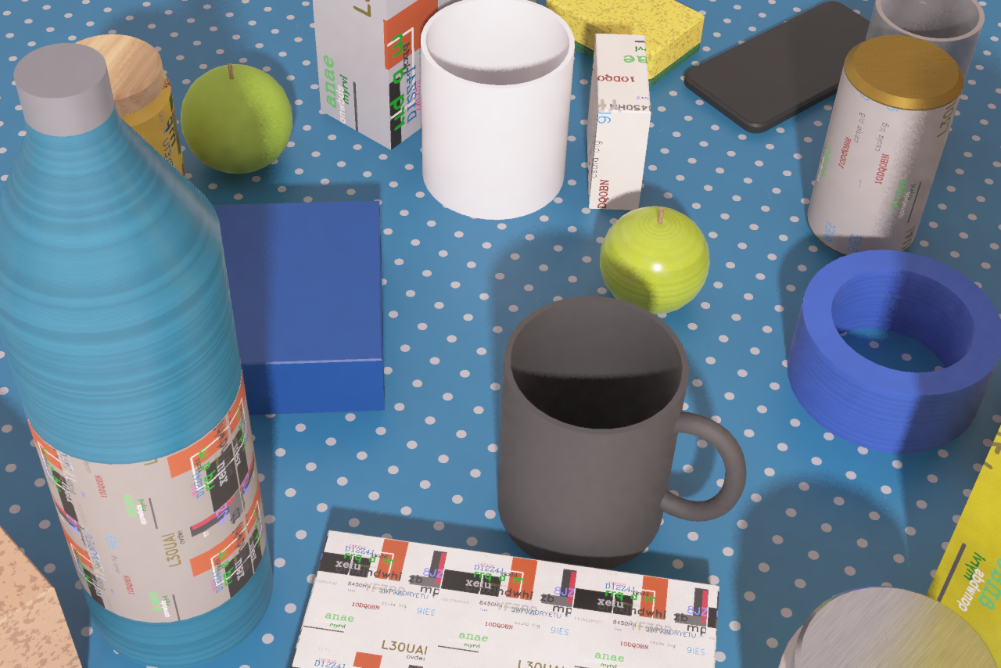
Q: What is the distance between the mug near 495,126 and the bottle near 130,371, measured point to point in m?
A: 0.36
Q: distance from camera to the box near 618,121 in m?
A: 0.86
Q: For this image, determine the depth of the can near 884,144. (Unit: m)
A: 0.82
Q: How far is the spot at pixel 489,152 from me, looking through this camera in m?
A: 0.86
Q: What is the depth separation between the bottle near 130,371 and the mug near 495,126, the farther of the two in m?
A: 0.31
Q: Compare the depth of the spot at pixel 468,665 and the spot at pixel 397,228; which is closer to the camera?
A: spot at pixel 468,665
Q: In this picture, how far from the camera is the spot at pixel 298,404 in m?
A: 0.79
